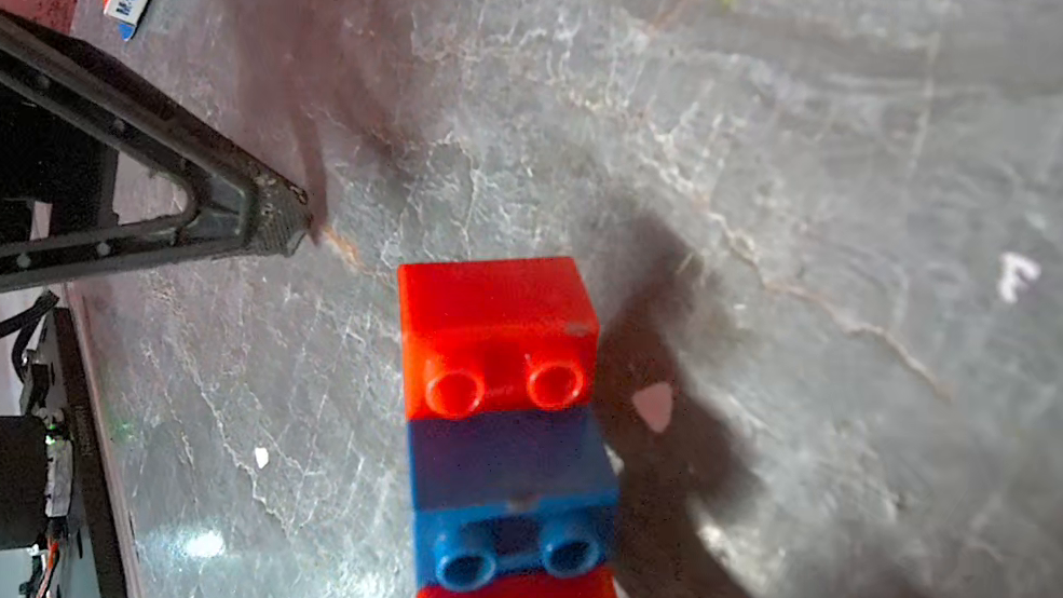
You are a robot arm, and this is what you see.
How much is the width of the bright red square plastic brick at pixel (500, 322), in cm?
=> 3.0 centimeters
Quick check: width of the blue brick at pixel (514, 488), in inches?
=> 1.2 inches
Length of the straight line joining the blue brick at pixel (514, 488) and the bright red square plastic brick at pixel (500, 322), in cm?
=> 2.4 centimeters
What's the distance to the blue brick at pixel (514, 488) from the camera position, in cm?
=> 10.6 centimeters
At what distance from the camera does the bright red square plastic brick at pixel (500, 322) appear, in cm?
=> 11.5 centimeters
